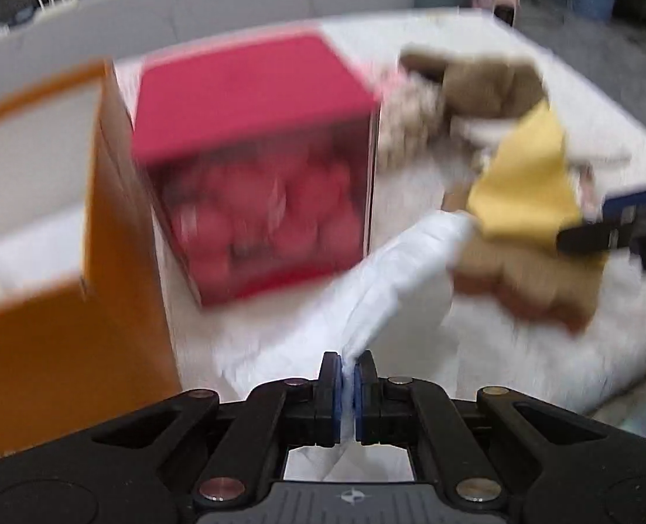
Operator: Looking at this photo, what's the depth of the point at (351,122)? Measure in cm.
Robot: It's 20.6 centimeters away.
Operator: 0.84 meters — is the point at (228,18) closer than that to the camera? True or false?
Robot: False.
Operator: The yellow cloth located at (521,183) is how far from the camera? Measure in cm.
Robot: The depth is 24.7 centimeters.
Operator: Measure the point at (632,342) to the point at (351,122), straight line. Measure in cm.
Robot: Approximately 23.3 centimeters.
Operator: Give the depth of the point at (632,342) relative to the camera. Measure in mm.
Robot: Looks like 240 millimeters.
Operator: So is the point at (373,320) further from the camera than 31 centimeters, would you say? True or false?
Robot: False.
